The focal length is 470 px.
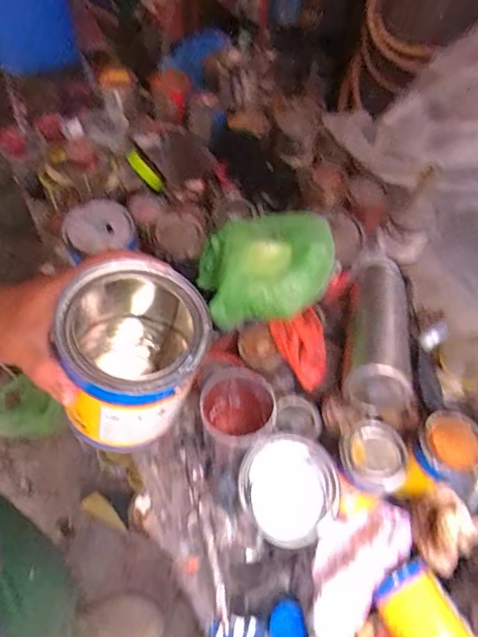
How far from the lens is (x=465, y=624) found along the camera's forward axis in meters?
0.479

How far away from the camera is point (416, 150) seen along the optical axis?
2.597 ft

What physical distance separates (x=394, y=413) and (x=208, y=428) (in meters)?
0.249

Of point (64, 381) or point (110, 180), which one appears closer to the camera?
point (64, 381)

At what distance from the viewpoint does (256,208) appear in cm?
79.1

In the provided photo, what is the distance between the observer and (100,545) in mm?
1224

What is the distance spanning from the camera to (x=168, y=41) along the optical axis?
1532 millimetres

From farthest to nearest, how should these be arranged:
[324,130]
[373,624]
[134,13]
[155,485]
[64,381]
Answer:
[134,13] > [324,130] > [155,485] > [373,624] > [64,381]

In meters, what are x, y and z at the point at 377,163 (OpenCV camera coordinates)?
(0.231, -0.260, 0.791)

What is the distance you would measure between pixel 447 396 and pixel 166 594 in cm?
91.1

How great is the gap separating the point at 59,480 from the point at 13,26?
3.673ft

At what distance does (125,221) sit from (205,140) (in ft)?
0.907

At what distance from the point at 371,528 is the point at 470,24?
0.725 metres

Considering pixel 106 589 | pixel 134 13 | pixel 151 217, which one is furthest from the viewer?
pixel 134 13

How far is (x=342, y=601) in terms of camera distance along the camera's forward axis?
0.497 metres

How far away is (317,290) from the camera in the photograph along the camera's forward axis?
587 millimetres

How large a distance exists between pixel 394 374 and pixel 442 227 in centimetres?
49.4

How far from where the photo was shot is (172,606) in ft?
3.797

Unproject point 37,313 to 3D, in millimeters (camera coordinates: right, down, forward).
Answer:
(-142, -4, 333)

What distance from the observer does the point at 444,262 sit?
3.142ft

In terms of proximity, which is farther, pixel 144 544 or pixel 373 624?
pixel 144 544

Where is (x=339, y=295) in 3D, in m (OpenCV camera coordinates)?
(0.148, -0.034, 0.692)

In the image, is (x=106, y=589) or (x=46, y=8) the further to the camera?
(x=106, y=589)
